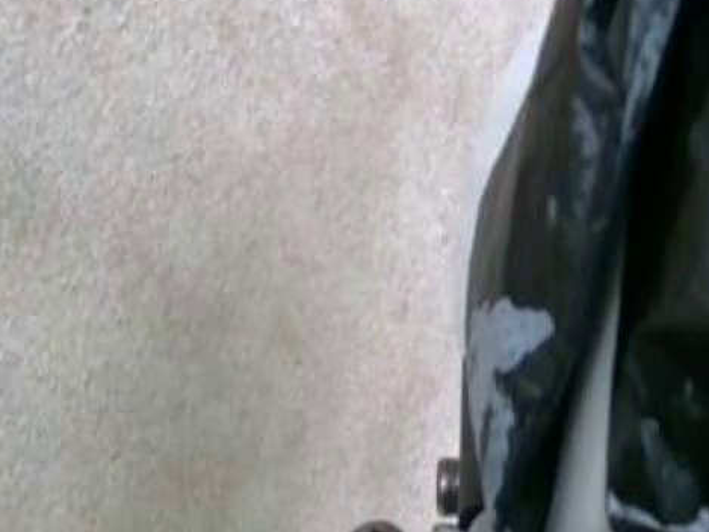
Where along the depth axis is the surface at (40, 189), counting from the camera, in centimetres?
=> Approx. 41.9 cm
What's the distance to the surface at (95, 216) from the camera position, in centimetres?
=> Approx. 43.2 cm
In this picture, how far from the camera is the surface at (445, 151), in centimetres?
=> Approx. 59.1 cm
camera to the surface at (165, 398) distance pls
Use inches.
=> Approx. 17.6 in
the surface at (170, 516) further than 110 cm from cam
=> No
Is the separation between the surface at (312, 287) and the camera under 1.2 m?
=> Yes
